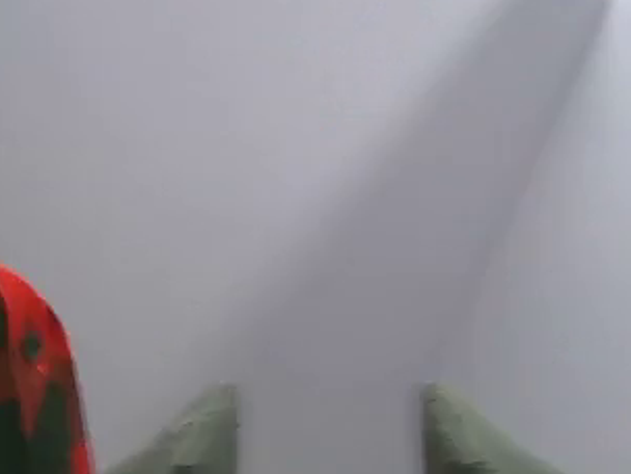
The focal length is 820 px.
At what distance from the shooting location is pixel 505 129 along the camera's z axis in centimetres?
91.5

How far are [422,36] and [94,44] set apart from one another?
322mm

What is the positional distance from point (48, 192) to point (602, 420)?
1.869 ft

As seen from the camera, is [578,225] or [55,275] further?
[578,225]

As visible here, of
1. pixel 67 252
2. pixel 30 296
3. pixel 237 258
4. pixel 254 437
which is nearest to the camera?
pixel 30 296

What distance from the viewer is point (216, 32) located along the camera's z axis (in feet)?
2.372

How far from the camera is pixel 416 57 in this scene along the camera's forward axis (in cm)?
82.6

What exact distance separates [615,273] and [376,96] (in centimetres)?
30.4

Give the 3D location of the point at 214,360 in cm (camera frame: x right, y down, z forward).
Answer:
(-10.4, 12.8, 83.9)

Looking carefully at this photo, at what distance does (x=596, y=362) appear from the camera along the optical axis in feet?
2.704

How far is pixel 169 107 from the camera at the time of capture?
72.3cm

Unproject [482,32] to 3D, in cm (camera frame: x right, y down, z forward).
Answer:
(17.2, -20.9, 85.4)

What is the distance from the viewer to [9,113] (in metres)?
0.662

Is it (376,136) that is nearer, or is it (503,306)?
(376,136)

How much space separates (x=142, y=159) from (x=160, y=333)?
0.177 meters

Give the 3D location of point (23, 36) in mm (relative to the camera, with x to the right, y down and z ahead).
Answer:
(-226, -154, 648)

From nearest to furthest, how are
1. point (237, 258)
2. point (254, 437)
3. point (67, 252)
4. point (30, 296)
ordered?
point (30, 296), point (67, 252), point (237, 258), point (254, 437)

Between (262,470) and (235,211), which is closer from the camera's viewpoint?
(235,211)

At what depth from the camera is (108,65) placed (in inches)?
27.08

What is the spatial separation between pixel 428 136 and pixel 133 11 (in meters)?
0.333

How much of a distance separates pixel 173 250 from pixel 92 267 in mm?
77

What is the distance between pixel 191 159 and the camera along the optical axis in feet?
2.464

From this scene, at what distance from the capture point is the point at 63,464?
0.293 metres
